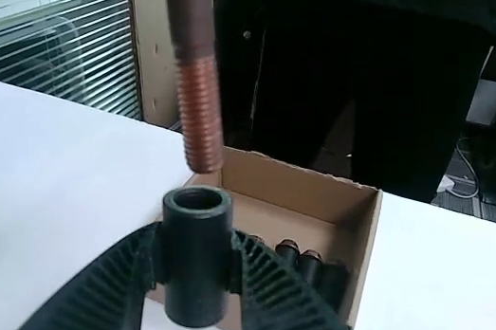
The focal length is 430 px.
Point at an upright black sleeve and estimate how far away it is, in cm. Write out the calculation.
Pixel: (196, 261)
Edges: (187, 187), (204, 327)
Size in the image = sqrt((204 - 187)^2 + (327 - 187)^2) = 141 px
Actual size: about 4.5 cm
Distance from the camera = focal length * actual size / size in the image = 430 * 4.5 / 141 = 13.7 cm
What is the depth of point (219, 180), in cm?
43.3
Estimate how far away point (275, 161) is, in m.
0.399
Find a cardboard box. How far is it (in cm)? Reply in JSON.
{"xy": [353, 206], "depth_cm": 38.7}
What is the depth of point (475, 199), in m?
1.568
